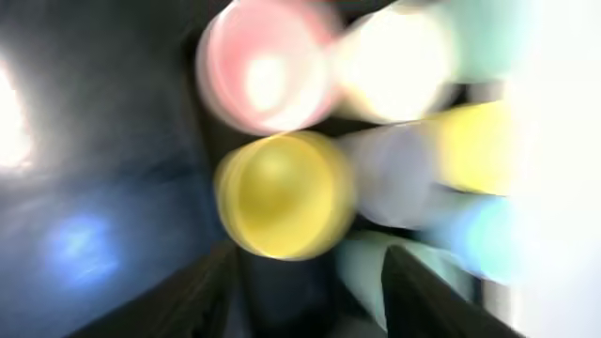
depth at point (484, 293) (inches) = 14.0
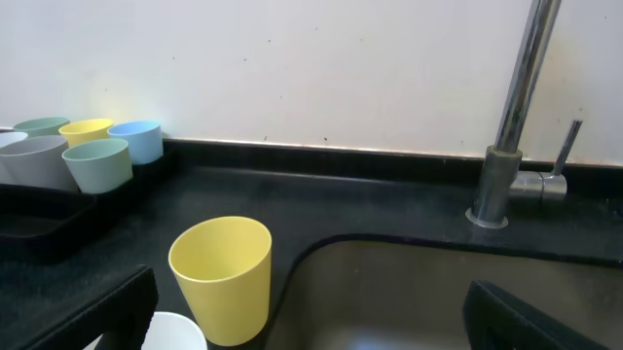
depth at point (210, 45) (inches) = 19.4
